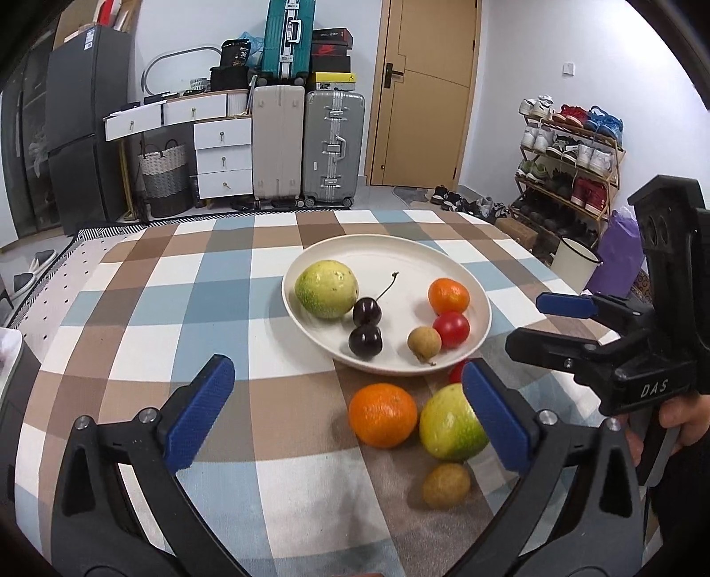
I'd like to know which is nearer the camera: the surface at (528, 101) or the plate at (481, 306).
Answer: plate at (481, 306)
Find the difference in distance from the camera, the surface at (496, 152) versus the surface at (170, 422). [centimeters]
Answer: 227
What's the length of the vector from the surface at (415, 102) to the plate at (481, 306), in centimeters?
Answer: 288
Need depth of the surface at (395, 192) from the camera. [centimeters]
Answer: 270
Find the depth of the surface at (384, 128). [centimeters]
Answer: 254
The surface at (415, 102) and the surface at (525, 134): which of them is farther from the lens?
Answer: surface at (415, 102)
